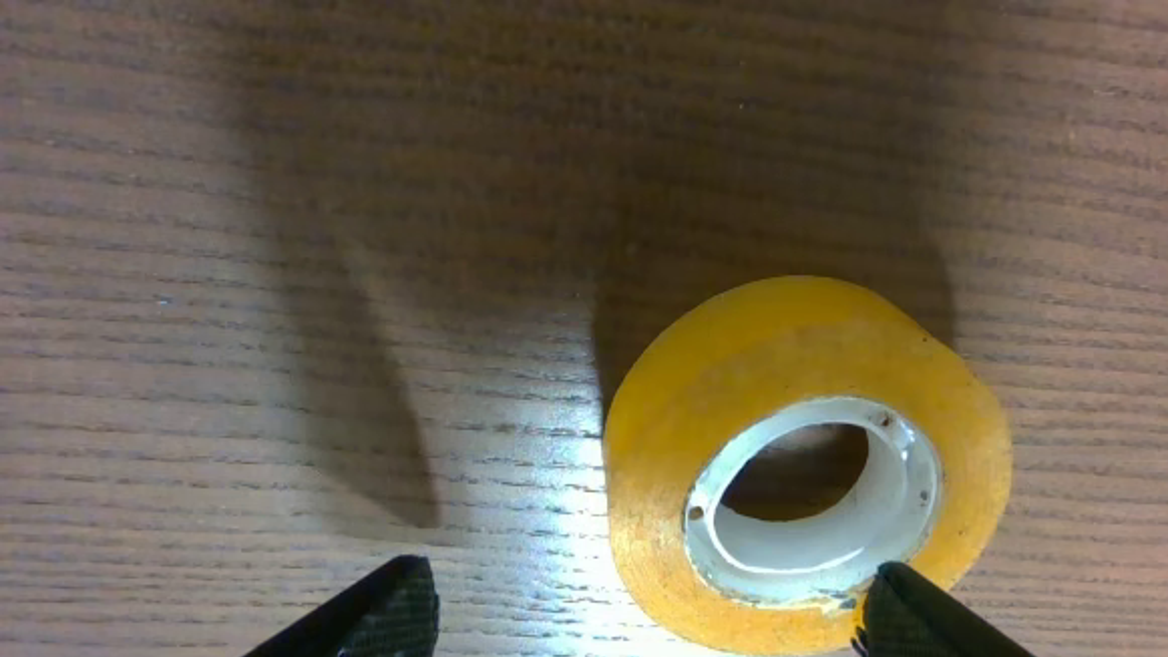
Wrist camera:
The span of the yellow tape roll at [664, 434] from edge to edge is 5.3 centimetres.
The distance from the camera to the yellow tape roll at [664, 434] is 8.3 centimetres.
